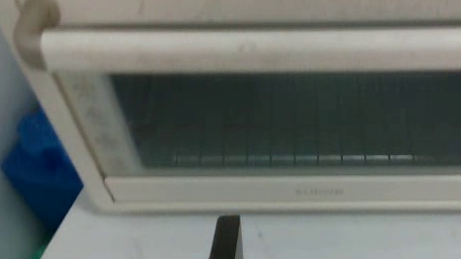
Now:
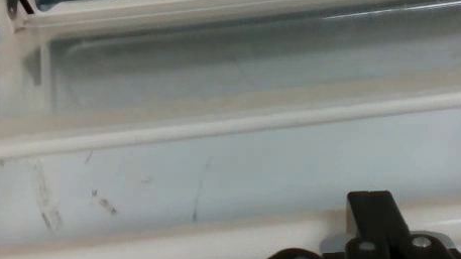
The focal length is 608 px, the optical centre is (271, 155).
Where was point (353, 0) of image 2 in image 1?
[326, 197]
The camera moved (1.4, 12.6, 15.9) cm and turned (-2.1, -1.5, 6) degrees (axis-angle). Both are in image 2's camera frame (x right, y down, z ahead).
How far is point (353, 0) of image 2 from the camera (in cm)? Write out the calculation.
Match in image 1: (326, 197)
Lens distortion: small
Without the rotation = (326, 197) rotated by (2.1, 1.5, -6) degrees = (345, 168)
Shift in y = 168 − 0 = 168 px
Pixels from centre = 168 − 155 = 13 px
Depth = (focal length × move down − pixels from centre × move ahead) ÷ shift = (608 × 12.6 − 13 × 15.9) ÷ 168 = (7660.8 − 206.7) ÷ 168 = 7454.1 ÷ 168 = 44.4 cm
